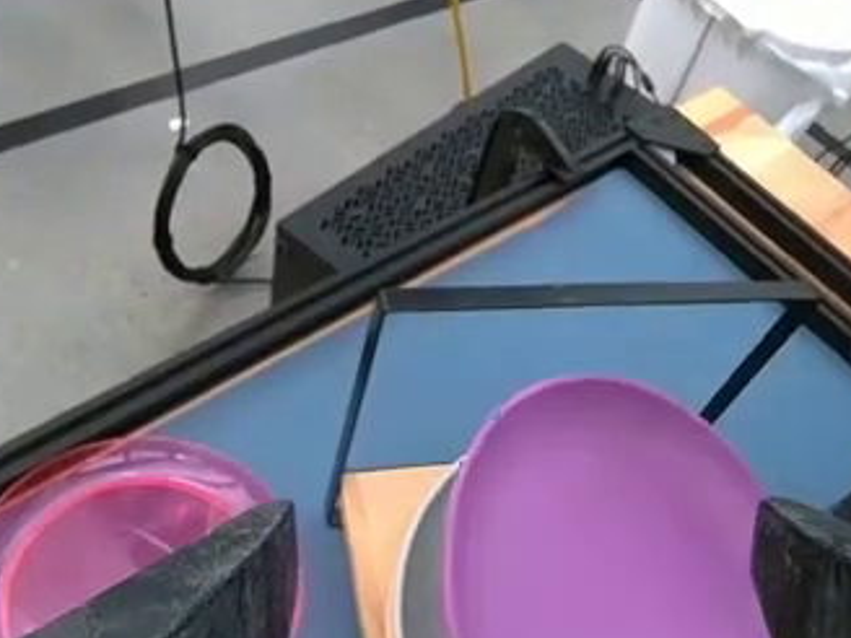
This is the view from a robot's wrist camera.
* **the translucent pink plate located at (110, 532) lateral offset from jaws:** left by 19.1 cm
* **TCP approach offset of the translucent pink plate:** 27.5 cm
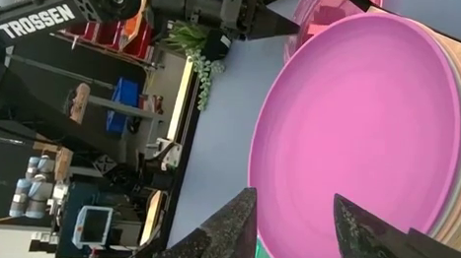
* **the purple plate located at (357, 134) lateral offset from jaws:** right by 6.3 cm
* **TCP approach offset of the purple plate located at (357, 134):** 13.2 cm
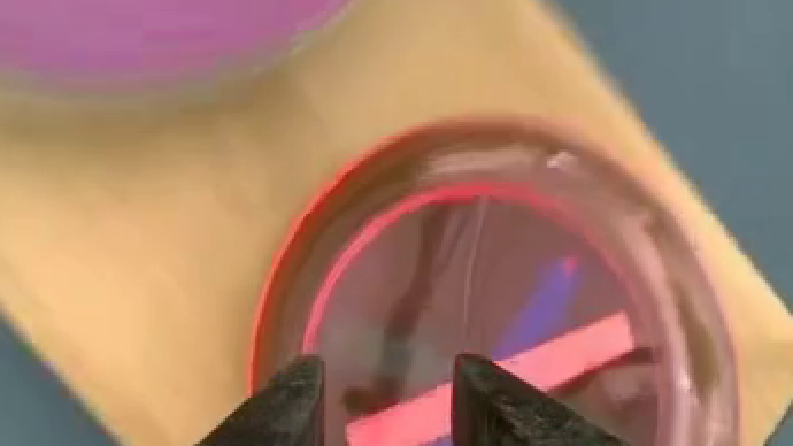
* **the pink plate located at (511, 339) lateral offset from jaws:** right by 4.2 cm
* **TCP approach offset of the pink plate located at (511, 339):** 10.2 cm
